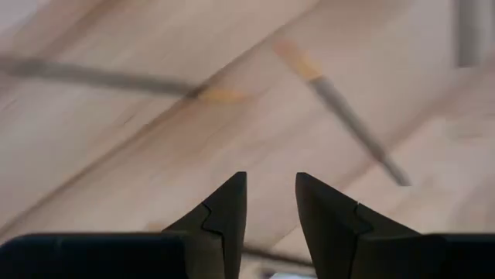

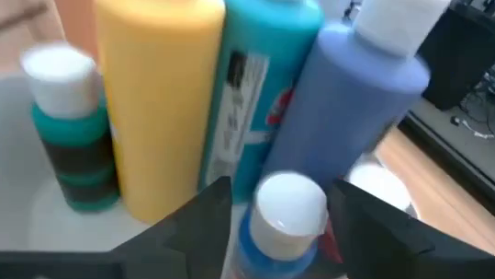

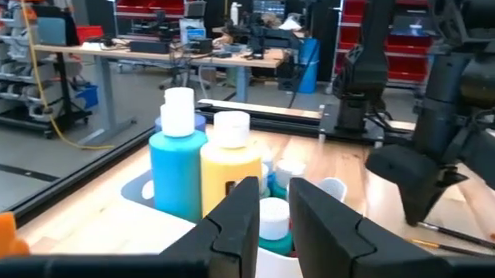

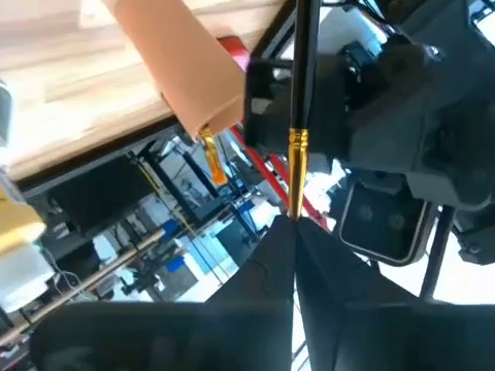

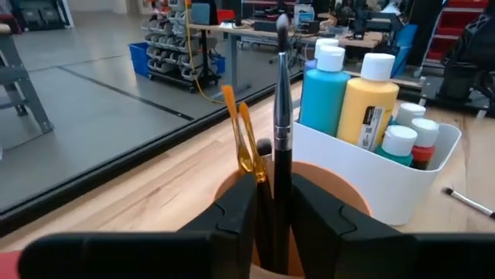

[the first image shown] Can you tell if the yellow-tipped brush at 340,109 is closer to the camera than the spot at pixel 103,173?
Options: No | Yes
No
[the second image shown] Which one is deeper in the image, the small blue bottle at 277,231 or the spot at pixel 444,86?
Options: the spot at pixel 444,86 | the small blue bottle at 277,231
the spot at pixel 444,86
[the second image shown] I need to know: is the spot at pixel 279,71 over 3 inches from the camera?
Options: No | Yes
Yes
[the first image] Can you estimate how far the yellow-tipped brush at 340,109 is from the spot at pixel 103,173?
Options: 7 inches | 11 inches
7 inches
